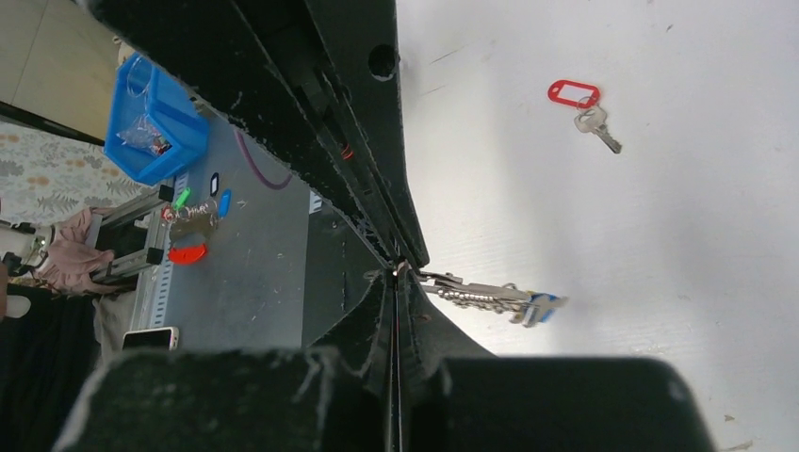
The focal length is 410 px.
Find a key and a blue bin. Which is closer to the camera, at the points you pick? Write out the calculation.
Key: pixel (589, 121), depth ≈ 35.8 cm
Blue bin: pixel (151, 96), depth ≈ 67.2 cm
Comparison: 35.8 < 67.2
Closer to the camera: key
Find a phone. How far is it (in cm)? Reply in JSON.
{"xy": [159, 338], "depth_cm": 63.9}
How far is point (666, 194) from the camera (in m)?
0.310
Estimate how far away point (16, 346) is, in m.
0.792
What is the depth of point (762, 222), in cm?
27.3
